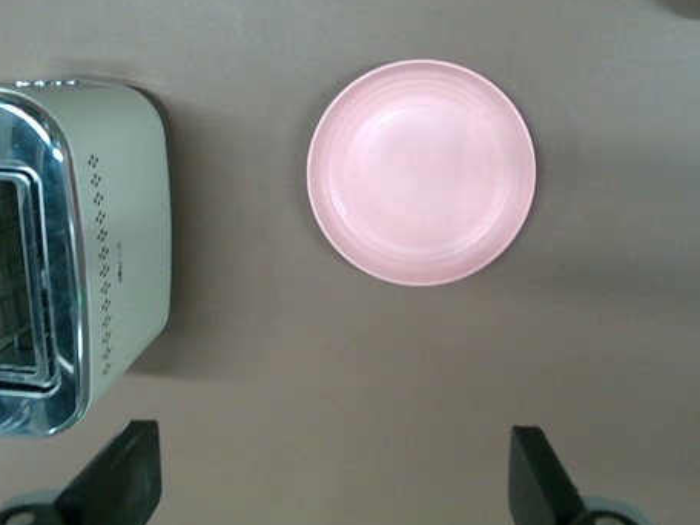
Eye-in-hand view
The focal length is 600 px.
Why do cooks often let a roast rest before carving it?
So it keeps more of its juices

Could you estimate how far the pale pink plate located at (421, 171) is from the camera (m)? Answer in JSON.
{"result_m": 0.535}

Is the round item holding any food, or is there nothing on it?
Empty

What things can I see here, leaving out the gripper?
Toaster, pink plate

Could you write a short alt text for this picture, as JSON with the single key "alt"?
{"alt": "A pink plate and a pale toaster on a plain grey surface, seen from above"}

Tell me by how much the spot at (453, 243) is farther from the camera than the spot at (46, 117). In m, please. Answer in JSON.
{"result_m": 0.175}

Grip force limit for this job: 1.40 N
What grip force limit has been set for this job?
The grip force limit is 1.40 N.

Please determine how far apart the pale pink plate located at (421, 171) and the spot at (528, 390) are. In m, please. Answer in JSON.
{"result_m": 0.247}

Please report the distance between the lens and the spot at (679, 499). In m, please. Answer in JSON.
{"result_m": 0.615}

